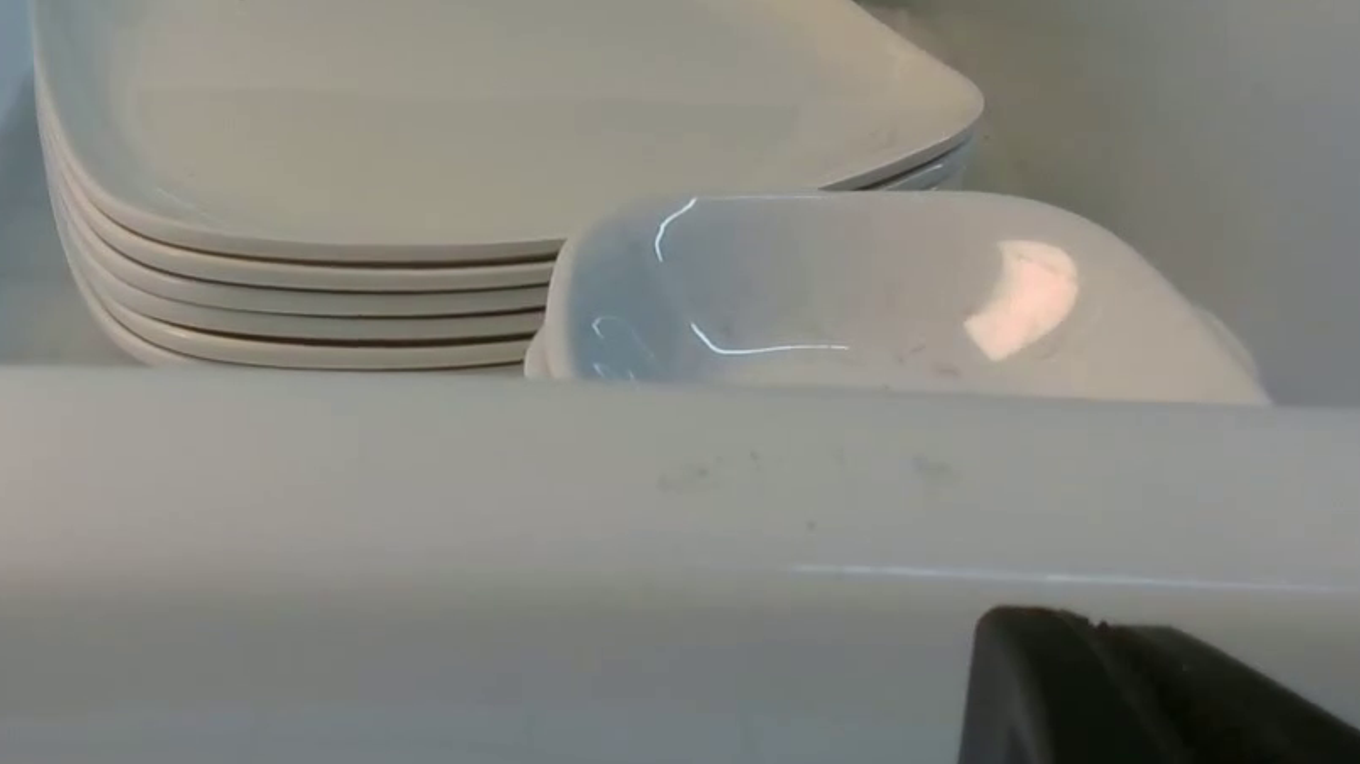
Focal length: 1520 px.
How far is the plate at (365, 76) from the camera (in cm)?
41.9
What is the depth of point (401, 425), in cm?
14.7
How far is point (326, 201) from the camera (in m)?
0.38
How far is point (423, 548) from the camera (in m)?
0.14
